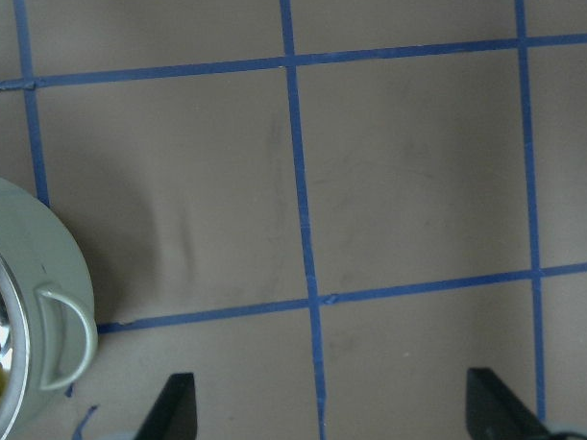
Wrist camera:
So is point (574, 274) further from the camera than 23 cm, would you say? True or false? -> true
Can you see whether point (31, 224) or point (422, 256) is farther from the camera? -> point (422, 256)
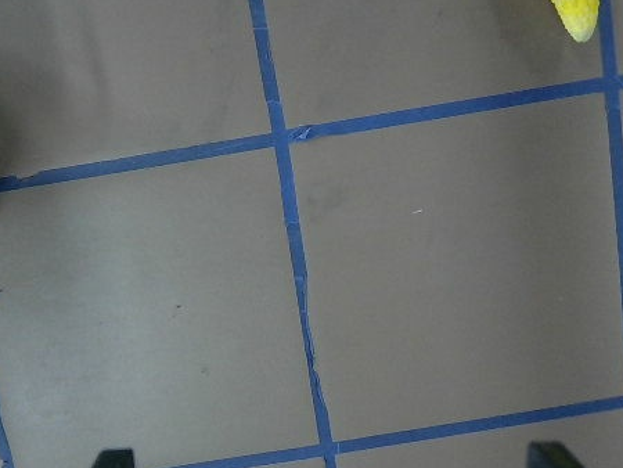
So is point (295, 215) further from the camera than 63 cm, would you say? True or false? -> false
